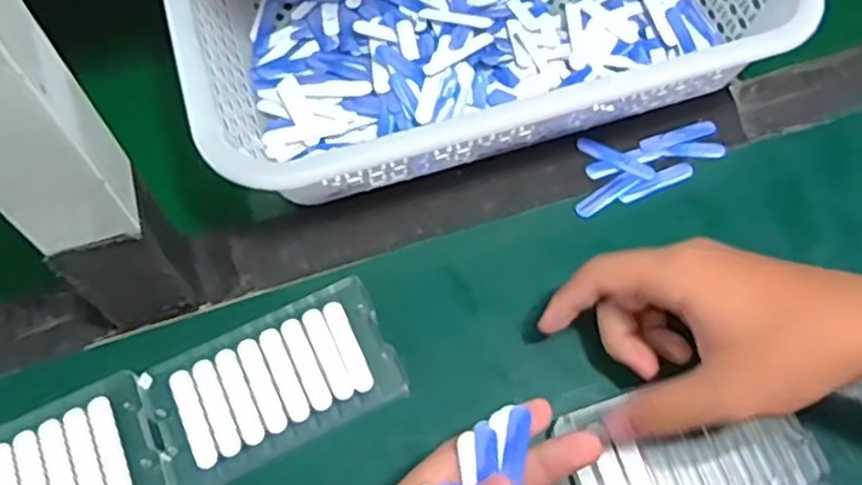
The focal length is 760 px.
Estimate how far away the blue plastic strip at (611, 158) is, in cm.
46.8
